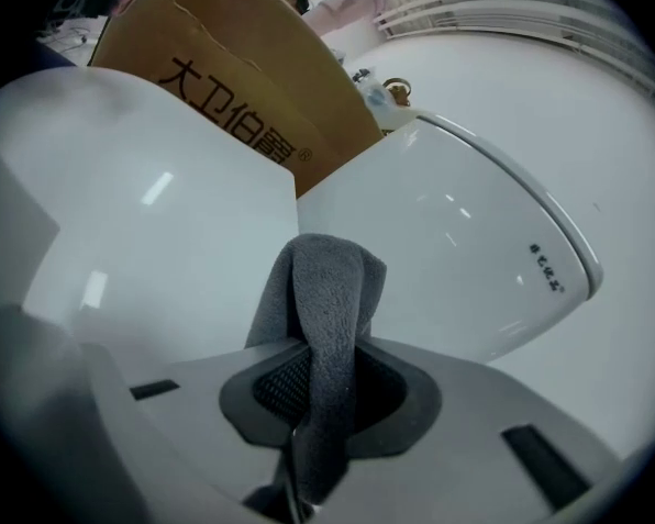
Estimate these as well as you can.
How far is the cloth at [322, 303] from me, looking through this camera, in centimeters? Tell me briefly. Looking through the camera, the cloth at [322, 303] is about 9.6 cm away.
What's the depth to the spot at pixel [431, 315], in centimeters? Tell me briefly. The camera sees the spot at pixel [431, 315] at a depth of 12.6 cm.
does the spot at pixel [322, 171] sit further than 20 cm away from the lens Yes
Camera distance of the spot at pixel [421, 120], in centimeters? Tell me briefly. In this image, the depth of the spot at pixel [421, 120] is roughly 20.5 cm.
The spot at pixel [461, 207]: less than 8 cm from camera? No
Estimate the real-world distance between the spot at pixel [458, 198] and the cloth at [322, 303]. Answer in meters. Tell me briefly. The estimated distance from the cloth at [322, 303] to the spot at pixel [458, 198] is 0.172 m.
